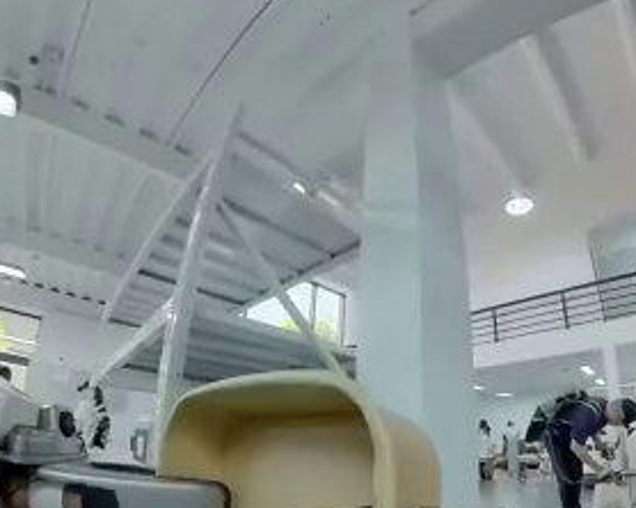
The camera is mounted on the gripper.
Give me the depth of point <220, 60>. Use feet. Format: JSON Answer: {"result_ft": 6.0}
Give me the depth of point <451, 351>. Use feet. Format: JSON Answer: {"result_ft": 2.6}
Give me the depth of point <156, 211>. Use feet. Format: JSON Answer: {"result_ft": 10.0}
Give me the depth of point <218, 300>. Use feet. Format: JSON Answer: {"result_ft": 6.0}
